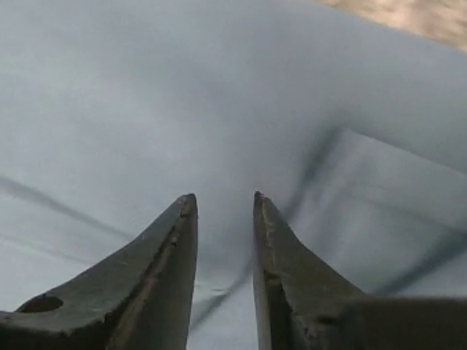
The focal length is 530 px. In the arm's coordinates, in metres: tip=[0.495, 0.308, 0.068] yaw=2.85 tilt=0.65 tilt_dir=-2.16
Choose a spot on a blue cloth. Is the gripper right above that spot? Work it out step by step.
Blue cloth: pixel (26, 74)
Going straight down, the gripper lands at: (201, 160)
Gap right in the picture: about -0.057 m
Gap up in the picture: about 0.034 m
Picture right, in the arm's axes = (cos(yaw), sin(yaw)) = (cos(2.85), sin(2.85)) = (-0.958, 0.287)
Picture up, in the arm's axes = (-sin(yaw), cos(yaw)) = (-0.287, -0.958)
Move = gap right * picture right + gap up * picture up = -0.057 * (-0.958, 0.287) + 0.034 * (-0.287, -0.958) = (0.045, -0.049) m
New position = tip + move = (0.495, 0.308) + (0.045, -0.049) = (0.540, 0.259) m
Distance to move = sqrt(0.045^2 + (-0.049)^2) = 0.067 m
Lined up (within 0.02 m)? 0.067 >= 0.02, so no
